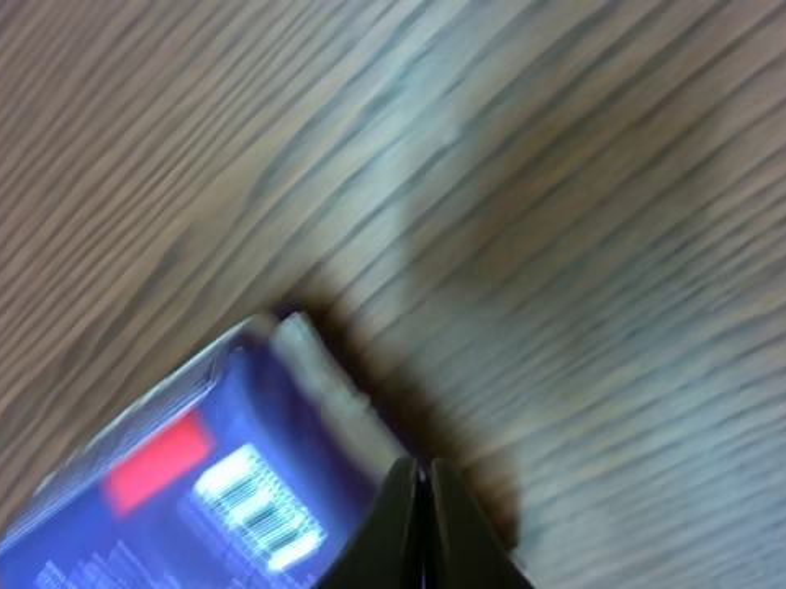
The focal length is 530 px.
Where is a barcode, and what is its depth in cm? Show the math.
Location: (259, 512)
Endpoints: (216, 464), (301, 559)
Size in pixels = √((301 - 216)² + (559 - 464)²) = 127 px
Real size ≈ 3.3 cm
Distance from the camera = focal length × real size / size in pixels = 530 × 3.3 / 127 = 13.8 cm
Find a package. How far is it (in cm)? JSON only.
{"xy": [213, 496], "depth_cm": 13.7}
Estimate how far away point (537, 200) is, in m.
0.15
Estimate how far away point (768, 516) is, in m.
0.18
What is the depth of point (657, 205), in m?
0.15
